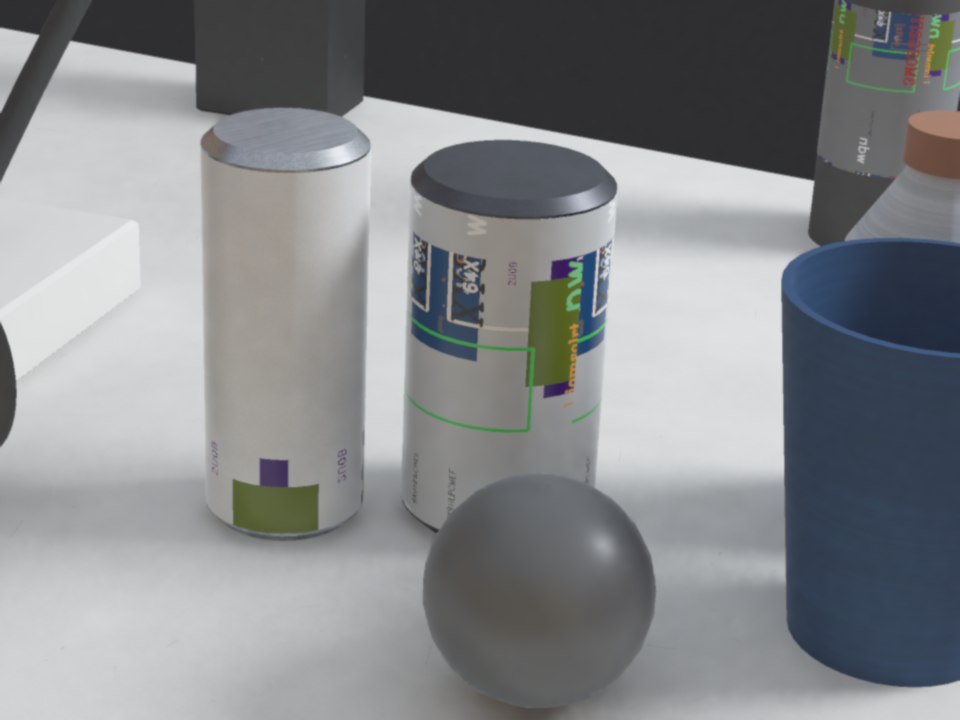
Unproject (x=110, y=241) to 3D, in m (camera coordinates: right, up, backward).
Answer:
(-0.150, 0.048, -0.811)

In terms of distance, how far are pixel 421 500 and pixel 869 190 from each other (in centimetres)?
33.3

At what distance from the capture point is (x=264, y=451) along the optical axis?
64.0 cm

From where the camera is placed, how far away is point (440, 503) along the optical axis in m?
0.655

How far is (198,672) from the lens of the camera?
0.585 m

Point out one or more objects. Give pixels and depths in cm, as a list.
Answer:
- ball (539, 590): 53.8 cm

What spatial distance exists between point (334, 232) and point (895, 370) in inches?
7.03

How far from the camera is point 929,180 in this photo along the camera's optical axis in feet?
2.071

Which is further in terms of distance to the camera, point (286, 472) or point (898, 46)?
point (898, 46)

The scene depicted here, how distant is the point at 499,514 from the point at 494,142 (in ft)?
0.516

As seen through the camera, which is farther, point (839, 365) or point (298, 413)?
point (298, 413)

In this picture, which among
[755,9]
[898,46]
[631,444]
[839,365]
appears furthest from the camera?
[755,9]

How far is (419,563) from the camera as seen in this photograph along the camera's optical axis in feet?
2.126

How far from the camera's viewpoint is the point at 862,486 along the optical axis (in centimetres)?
56.5

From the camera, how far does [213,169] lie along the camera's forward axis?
2.003 feet

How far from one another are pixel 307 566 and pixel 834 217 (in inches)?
14.70

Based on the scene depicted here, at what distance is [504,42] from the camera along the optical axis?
1.428 m

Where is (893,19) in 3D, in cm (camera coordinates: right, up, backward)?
(18.0, 14.8, -86.9)
